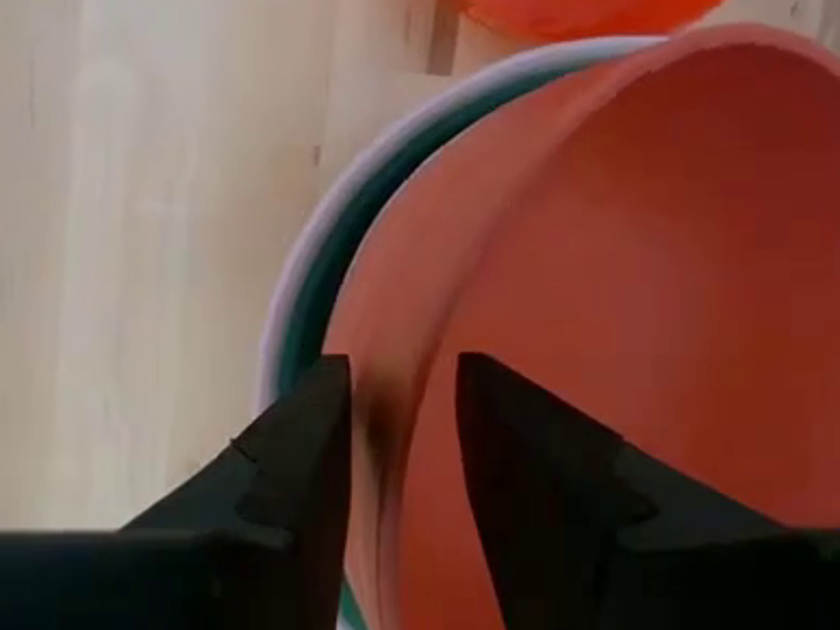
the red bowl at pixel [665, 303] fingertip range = 0.086 m
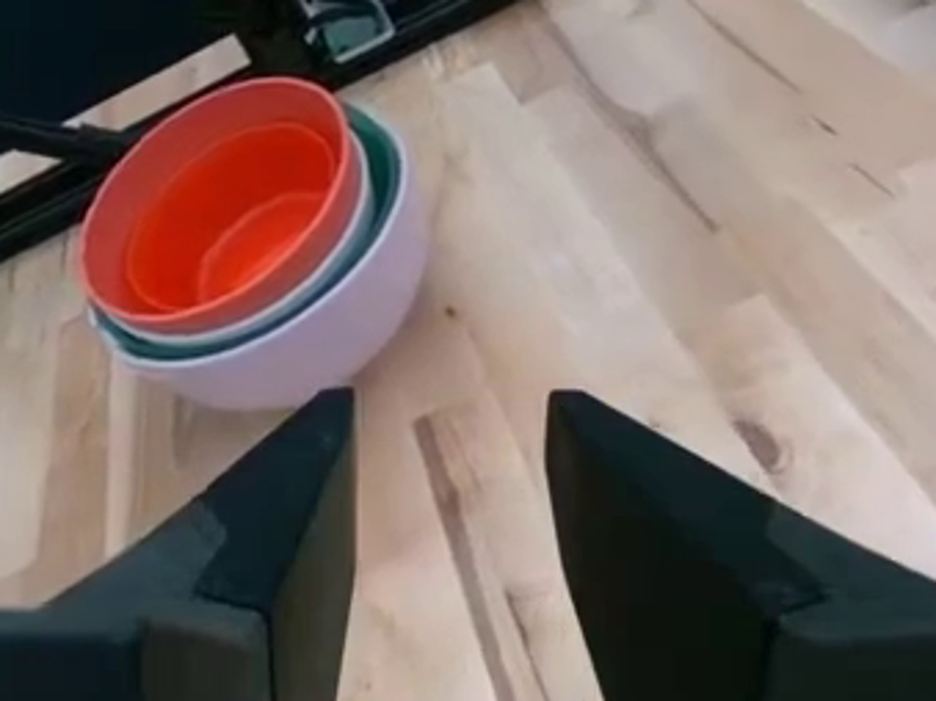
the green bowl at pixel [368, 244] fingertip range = 0.305 m
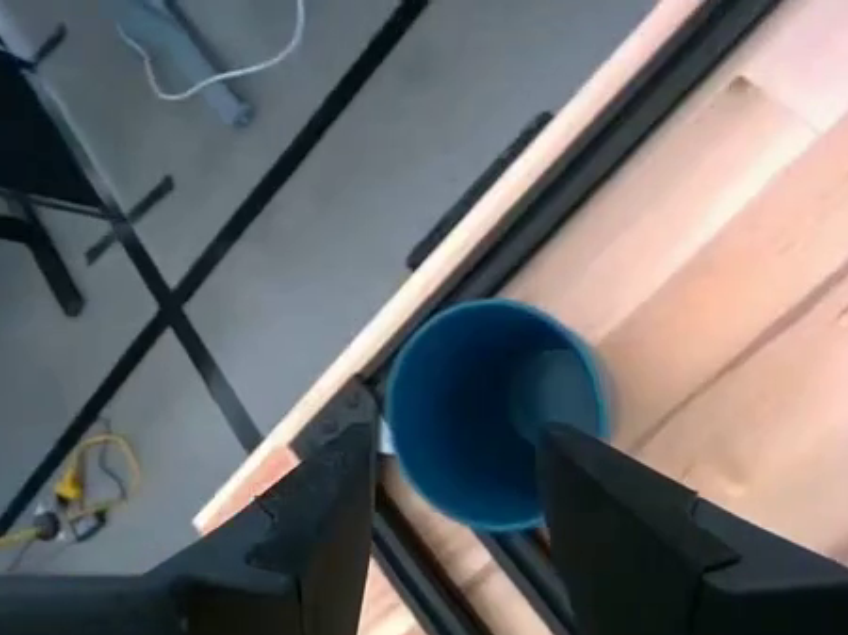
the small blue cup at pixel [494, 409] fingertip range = 0.187 m
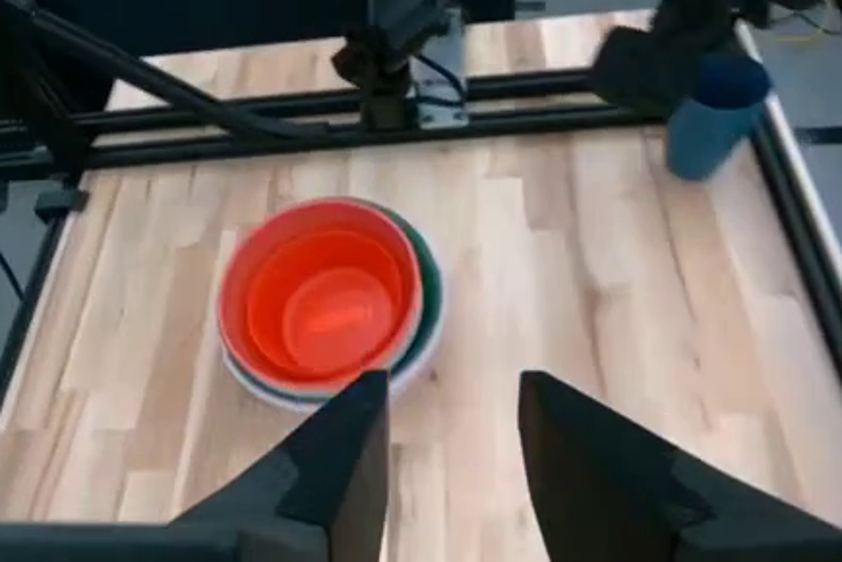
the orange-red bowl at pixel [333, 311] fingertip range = 0.411 m
